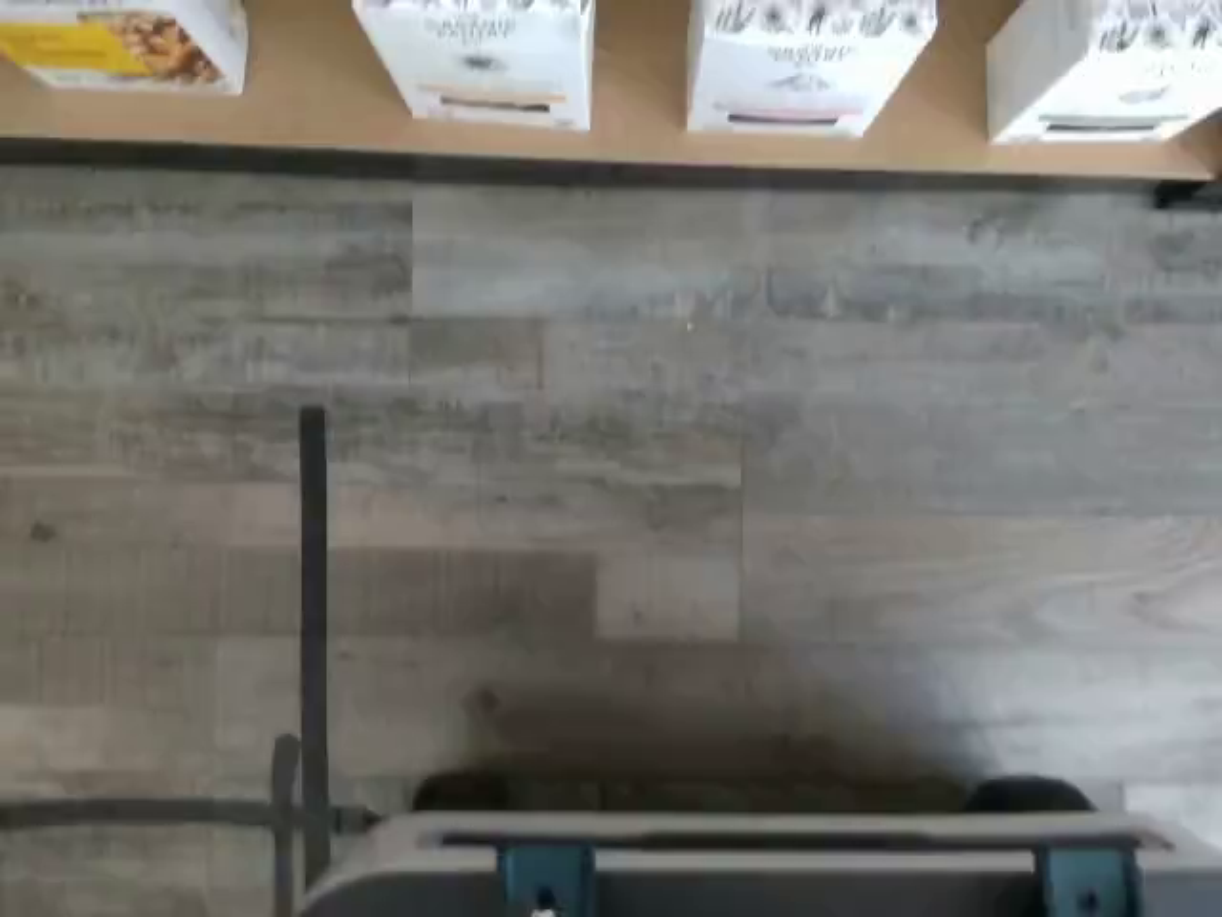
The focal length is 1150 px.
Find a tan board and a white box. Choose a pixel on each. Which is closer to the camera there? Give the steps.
Tan board: at (319, 90), depth ≈ 77.9 cm
White box: at (506, 62), depth ≈ 66.5 cm
Compare the depths: 66.5 < 77.9
Closer to the camera: white box
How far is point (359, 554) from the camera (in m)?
0.85
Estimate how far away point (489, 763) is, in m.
0.85
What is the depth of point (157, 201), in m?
0.85
